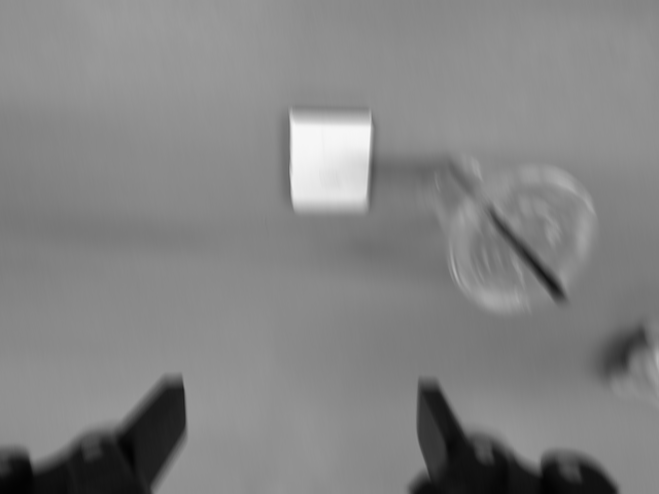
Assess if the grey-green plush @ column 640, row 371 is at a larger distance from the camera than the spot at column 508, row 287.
yes
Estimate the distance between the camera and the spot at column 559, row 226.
26.7 cm
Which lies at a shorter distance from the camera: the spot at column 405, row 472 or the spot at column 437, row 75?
the spot at column 437, row 75
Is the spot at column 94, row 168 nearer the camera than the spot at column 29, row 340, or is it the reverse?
the spot at column 94, row 168
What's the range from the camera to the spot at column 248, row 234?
41.3 cm
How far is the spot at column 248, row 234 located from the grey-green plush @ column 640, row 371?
47.5 cm
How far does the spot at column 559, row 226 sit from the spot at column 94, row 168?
40.4 cm
